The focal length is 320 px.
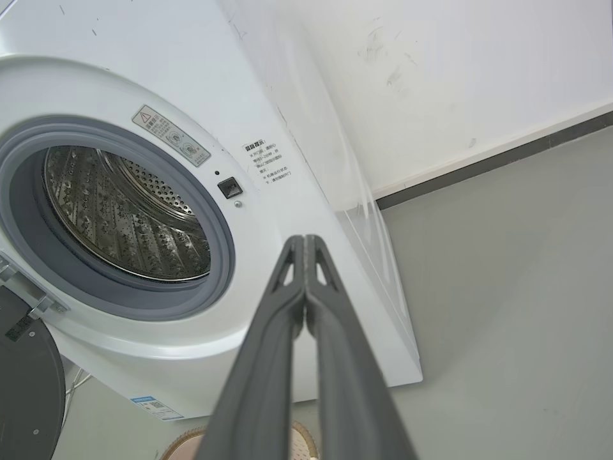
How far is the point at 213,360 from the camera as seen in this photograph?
547 mm

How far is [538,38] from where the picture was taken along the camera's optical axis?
724 mm

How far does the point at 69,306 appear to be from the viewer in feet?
1.721

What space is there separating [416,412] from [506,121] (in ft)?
2.491

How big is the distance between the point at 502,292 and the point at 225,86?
63.4cm

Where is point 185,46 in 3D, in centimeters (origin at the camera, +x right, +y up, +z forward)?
(-10.3, 15.6, 26.1)

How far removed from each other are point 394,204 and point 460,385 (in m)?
0.592

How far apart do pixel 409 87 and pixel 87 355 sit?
941 mm

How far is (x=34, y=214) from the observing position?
457 mm

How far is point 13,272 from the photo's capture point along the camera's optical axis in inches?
18.53

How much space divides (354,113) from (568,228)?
0.566 m

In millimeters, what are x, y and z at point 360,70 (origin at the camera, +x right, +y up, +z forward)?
(136, 407, 799)

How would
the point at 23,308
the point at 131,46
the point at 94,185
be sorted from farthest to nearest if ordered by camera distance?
the point at 94,185 > the point at 23,308 > the point at 131,46

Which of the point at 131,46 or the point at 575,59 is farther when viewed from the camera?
the point at 575,59

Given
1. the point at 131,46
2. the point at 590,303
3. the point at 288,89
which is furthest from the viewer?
the point at 590,303

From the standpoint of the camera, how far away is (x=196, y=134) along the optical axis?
0.326 m

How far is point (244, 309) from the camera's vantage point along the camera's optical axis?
0.491 metres

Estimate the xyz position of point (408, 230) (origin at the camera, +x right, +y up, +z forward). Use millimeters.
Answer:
(288, -2, 904)

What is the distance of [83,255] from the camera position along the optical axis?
1.775 ft

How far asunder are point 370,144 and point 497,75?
34.9 cm

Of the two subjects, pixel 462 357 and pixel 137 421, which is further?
pixel 137 421

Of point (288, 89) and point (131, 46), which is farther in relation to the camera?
point (288, 89)

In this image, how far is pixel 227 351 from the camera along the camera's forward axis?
0.525 meters
